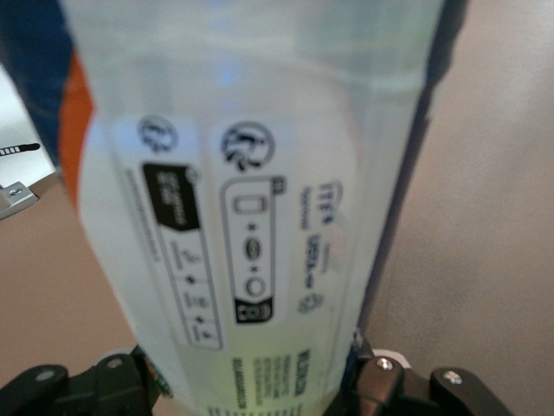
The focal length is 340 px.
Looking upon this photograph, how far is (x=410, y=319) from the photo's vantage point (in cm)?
22.4

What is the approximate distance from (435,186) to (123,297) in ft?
1.00

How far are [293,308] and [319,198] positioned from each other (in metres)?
0.03

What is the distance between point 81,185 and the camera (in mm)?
62

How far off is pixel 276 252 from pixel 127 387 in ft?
0.22

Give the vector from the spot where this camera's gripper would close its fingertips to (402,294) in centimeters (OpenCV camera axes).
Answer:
(9.7, -0.4, 7.3)

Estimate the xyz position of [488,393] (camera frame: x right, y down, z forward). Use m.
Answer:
(0.060, 0.052, 0.095)

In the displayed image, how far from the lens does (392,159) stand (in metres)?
0.07

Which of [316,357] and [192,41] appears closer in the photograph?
[192,41]

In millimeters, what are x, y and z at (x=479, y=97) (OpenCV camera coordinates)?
(261, -149, 435)

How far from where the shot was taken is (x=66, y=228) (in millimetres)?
316

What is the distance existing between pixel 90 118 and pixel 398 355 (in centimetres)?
15.1

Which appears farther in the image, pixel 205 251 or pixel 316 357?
pixel 316 357

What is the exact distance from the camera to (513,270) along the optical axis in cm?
24.4

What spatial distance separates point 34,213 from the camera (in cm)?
33.7

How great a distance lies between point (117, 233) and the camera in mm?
65

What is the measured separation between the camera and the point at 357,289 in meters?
0.08

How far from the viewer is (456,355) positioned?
0.20 metres

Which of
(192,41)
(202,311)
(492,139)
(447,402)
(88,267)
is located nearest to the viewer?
(192,41)

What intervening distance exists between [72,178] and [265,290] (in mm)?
43

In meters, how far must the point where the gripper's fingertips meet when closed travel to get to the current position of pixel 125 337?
0.12

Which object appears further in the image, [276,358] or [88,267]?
[88,267]

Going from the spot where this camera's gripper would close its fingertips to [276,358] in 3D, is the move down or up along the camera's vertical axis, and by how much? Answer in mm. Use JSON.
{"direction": "up", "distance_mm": 27}

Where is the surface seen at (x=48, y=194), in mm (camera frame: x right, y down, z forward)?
(-249, -18, 358)

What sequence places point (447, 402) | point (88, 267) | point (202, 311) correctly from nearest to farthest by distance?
point (202, 311)
point (447, 402)
point (88, 267)

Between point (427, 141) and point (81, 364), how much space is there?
37.6 centimetres

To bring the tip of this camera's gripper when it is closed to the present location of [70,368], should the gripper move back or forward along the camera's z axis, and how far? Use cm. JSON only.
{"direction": "forward", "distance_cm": 5.2}
